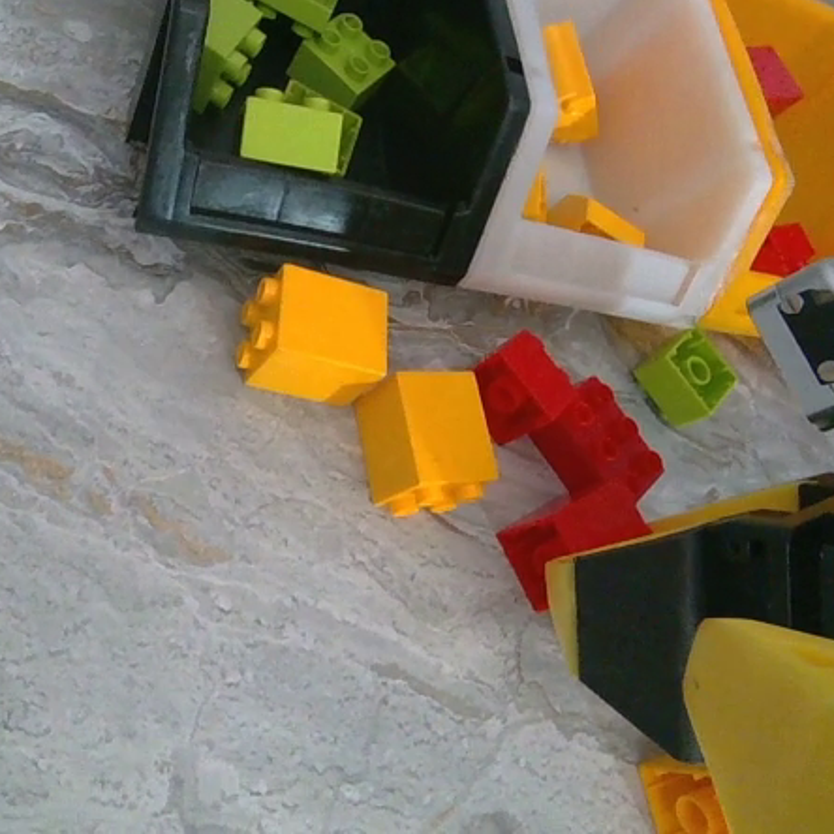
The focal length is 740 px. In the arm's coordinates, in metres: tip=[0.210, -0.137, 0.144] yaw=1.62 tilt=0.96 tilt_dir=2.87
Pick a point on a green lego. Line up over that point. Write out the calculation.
Green lego: pixel (688, 376)
Spot straight below the gripper: (119, 698)
Error right in the image: about 0.225 m
Error up in the image: about 0.132 m
Image right, in the arm's axes = (cos(yaw), sin(yaw)) = (cos(1.62), sin(1.62)) = (-0.049, 0.999)
Image up, in the arm's axes = (-sin(yaw), cos(yaw)) = (-0.999, -0.049)
Move = error right * image right + error up * image up = 0.225 * (-0.049, 0.999) + 0.132 * (-0.999, -0.049) = (-0.143, 0.218) m
Goal = tip + move = (0.210, -0.137) + (-0.143, 0.218) = (0.067, 0.081) m
Length of the move = sqrt((-0.143)^2 + 0.218^2) = 0.261 m
Already lined up (within 0.02 m)? 0.261 >= 0.02, so no
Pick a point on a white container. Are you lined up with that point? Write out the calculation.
White container: pixel (637, 121)
Spot straight below the gripper: (119, 698)
Error right in the image: about 0.205 m
Error up in the image: about 0.253 m
Image right, in the arm's axes = (cos(yaw), sin(yaw)) = (cos(1.62), sin(1.62)) = (-0.049, 0.999)
Image up, in the arm's axes = (-sin(yaw), cos(yaw)) = (-0.999, -0.049)
Move = error right * image right + error up * image up = 0.205 * (-0.049, 0.999) + 0.253 * (-0.999, -0.049) = (-0.263, 0.192) m
Goal = tip + move = (0.210, -0.137) + (-0.263, 0.192) = (-0.053, 0.055) m
Length of the move = sqrt((-0.263)^2 + 0.192^2) = 0.326 m
Lined up (within 0.02 m)? 0.326 >= 0.02, so no
